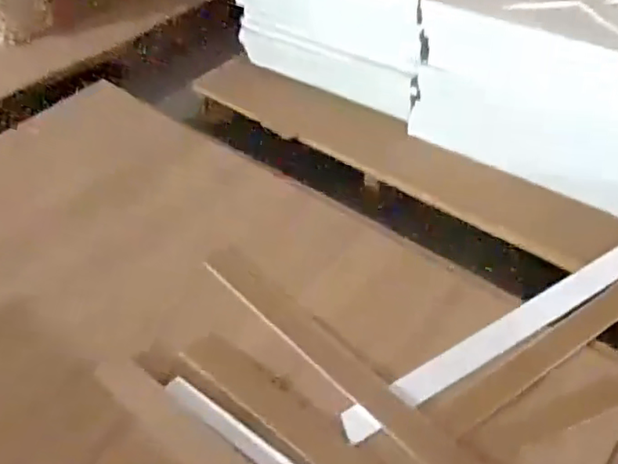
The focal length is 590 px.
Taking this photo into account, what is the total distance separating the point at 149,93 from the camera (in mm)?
1453

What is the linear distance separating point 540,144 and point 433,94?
206 mm

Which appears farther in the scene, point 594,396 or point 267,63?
point 267,63

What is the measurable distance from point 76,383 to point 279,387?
0.24 metres

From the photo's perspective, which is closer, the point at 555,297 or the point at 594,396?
the point at 594,396

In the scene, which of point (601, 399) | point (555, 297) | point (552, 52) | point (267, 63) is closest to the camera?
point (601, 399)

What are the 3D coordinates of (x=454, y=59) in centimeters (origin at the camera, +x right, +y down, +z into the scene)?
(24.7, -29.2, 96.9)

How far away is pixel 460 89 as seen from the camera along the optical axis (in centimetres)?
98.9

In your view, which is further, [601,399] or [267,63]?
[267,63]

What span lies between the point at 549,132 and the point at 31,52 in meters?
1.19

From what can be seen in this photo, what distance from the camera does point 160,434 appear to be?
0.71 metres

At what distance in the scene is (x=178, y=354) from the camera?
2.830 feet

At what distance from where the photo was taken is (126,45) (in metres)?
1.39

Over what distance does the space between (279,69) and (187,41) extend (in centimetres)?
22.7

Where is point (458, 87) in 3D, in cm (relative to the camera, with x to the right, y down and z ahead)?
(25.8, -24.9, 98.8)

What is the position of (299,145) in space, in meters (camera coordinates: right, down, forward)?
(-0.014, -0.175, 1.211)

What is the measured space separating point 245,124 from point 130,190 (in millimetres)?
326

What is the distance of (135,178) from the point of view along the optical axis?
1.03 metres

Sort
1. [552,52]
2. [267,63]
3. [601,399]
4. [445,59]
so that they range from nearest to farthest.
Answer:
[601,399]
[552,52]
[445,59]
[267,63]

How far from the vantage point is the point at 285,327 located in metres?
0.92

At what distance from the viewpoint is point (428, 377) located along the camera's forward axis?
0.72 m

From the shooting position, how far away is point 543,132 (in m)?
0.95

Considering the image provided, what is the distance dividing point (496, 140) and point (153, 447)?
2.314ft
